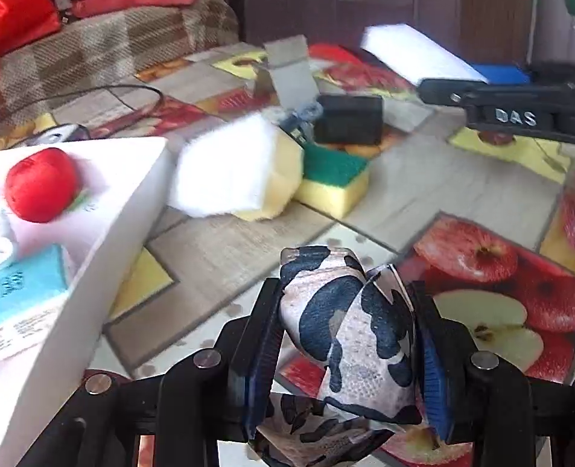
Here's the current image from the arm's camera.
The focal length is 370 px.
Comparing the red ball @ [41, 185] and the fruit-patterned cover @ [469, 279], the more distant object is the red ball.
Between point [346, 100] and the white tray @ [47, 351], the one that lies farther from the camera is point [346, 100].
The black box @ [349, 119] is at a depth of 31.8 centimetres.
distance from point [186, 172] to the green-topped sponge @ [333, 182] is roughly 10.1 centimetres
